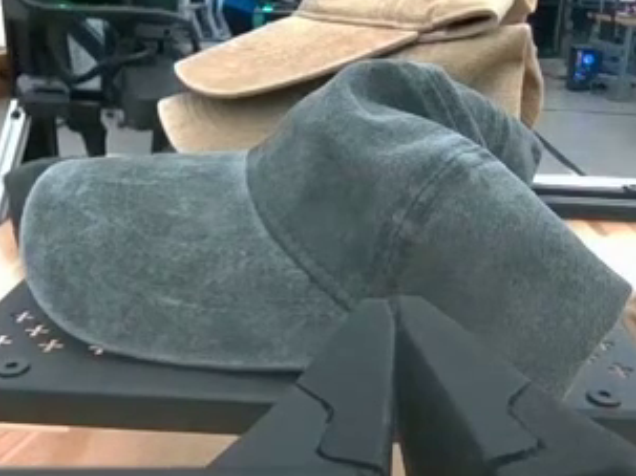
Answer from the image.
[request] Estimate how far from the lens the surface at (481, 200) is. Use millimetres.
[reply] 182 millimetres
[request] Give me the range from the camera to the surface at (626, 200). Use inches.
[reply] 31.2 inches
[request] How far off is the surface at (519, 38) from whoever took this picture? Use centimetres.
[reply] 29.8 centimetres
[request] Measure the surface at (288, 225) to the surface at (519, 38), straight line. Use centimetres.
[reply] 15.7 centimetres
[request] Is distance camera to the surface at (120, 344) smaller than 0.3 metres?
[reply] yes
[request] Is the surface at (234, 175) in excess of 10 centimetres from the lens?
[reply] yes
